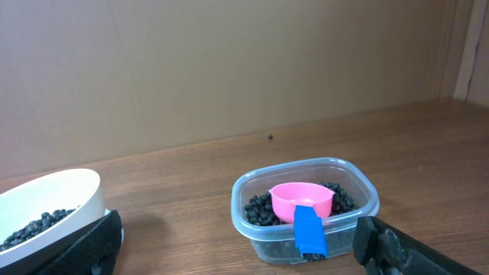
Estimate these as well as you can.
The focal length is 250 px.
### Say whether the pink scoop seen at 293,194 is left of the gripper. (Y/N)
N

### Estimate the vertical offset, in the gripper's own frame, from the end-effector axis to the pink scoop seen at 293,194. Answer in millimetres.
Go 128 millimetres down.

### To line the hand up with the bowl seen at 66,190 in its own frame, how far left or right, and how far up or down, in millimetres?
Shift 275 millimetres left and 164 millimetres down.

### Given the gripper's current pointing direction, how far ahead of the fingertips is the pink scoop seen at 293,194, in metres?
0.187 metres along the approach axis.

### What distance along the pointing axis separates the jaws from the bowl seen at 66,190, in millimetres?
Looks like 240 millimetres.

